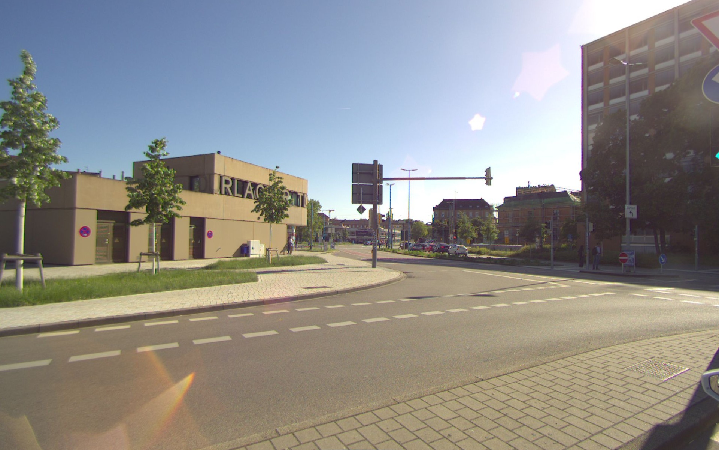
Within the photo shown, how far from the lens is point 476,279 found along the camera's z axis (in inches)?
545

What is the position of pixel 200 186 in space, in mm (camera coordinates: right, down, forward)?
(-12173, -2951, 27668)

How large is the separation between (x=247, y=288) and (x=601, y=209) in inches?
1532

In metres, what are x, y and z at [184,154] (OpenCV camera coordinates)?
(-13.70, -5.43, 28.39)

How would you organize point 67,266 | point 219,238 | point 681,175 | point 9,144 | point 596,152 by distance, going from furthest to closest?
point 596,152, point 681,175, point 219,238, point 67,266, point 9,144

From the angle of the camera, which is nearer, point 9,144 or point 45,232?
point 9,144

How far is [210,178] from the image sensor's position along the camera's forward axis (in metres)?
27.2

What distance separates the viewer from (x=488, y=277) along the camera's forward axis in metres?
14.8

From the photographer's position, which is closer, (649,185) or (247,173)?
(247,173)

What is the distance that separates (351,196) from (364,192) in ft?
2.95

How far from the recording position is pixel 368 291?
10.9 meters

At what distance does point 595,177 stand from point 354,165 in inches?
1290

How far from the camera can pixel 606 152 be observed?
41.1 meters

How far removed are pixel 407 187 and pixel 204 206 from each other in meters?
34.9

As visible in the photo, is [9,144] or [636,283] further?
[636,283]

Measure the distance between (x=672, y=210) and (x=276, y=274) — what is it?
39.8 metres

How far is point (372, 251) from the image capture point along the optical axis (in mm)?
21975

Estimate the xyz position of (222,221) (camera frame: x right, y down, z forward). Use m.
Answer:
(-10.68, -0.50, 28.23)

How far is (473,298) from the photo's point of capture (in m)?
9.41

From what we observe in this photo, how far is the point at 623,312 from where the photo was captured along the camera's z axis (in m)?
7.39

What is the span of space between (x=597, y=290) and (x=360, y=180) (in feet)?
46.5

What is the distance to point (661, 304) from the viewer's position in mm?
8545

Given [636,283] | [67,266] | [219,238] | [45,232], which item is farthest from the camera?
[219,238]
